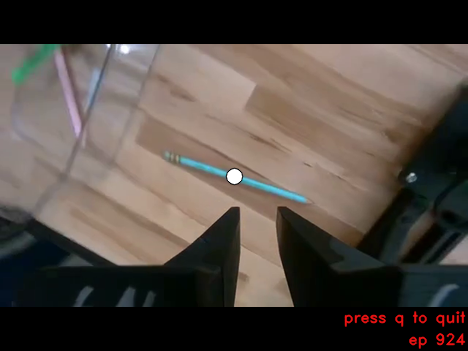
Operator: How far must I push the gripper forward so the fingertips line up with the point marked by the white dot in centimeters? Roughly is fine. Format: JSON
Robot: {"value_cm": 18}
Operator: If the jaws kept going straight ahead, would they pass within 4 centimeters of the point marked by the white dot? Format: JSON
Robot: {"value": false}
